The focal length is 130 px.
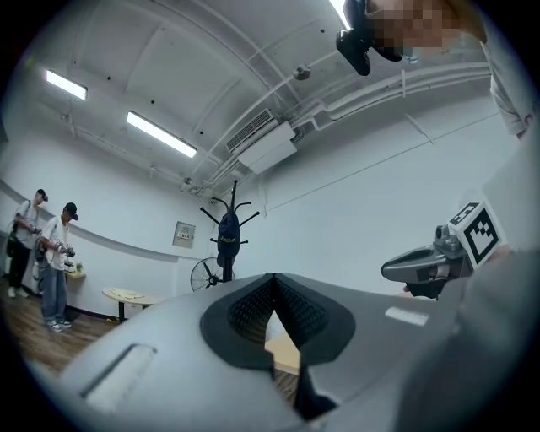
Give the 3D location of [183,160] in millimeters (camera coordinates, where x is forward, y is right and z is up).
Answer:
(2147, -1768, 1052)

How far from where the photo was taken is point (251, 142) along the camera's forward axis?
1.730 metres

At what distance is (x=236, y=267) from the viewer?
212.7 centimetres

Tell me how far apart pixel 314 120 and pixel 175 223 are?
3127 millimetres

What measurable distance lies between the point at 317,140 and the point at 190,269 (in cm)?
348.7

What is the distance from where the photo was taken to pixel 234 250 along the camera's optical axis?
683 mm

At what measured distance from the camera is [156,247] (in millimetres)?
1905

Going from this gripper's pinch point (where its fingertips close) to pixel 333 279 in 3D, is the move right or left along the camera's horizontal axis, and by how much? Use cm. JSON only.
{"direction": "right", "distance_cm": 64.0}

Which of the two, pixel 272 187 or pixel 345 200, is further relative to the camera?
pixel 272 187

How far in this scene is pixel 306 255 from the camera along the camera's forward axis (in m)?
1.449

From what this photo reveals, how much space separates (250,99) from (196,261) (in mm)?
3234

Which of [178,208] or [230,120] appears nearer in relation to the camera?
[230,120]

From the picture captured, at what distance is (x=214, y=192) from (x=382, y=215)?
3.314m

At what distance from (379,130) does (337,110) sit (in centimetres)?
65.2

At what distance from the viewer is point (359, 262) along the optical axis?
3.532ft

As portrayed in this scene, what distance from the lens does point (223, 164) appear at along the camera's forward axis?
7.554 ft

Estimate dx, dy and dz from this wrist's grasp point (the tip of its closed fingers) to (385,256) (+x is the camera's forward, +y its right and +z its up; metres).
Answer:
(0.831, 1.067, -0.363)

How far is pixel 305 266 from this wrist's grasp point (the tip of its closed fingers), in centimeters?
147.2

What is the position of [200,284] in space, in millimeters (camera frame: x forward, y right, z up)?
(1806, -1196, -1200)

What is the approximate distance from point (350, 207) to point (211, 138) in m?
2.514

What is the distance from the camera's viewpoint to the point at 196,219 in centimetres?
279.3

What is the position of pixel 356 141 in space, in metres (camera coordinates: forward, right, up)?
(1.427, 1.161, 0.991)

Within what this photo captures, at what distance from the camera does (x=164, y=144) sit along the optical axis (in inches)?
69.98

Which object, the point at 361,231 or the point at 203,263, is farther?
the point at 203,263

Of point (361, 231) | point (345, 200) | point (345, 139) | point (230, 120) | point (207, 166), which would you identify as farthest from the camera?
point (207, 166)

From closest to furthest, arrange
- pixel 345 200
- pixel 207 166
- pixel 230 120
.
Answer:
pixel 345 200 < pixel 230 120 < pixel 207 166

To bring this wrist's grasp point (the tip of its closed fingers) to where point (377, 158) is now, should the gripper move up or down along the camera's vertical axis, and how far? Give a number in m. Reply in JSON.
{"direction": "up", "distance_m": 0.718}
